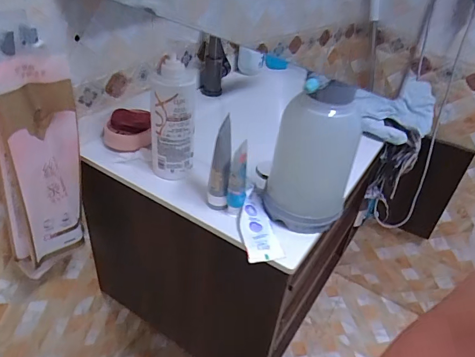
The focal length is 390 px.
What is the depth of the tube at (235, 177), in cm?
61.8
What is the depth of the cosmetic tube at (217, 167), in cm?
61.6
